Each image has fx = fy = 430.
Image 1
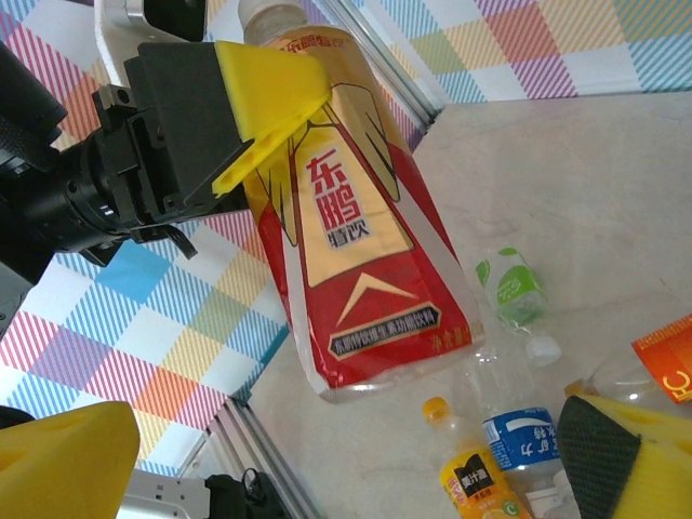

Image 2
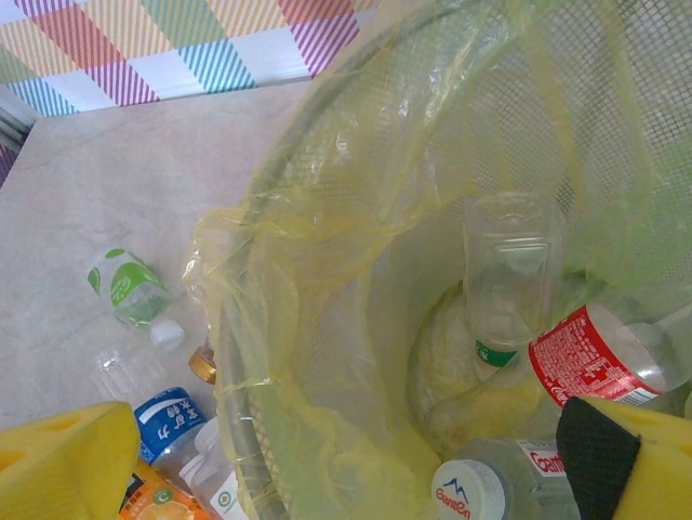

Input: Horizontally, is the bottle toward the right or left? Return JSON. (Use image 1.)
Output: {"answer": "right"}
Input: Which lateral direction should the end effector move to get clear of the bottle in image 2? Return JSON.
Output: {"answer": "right"}
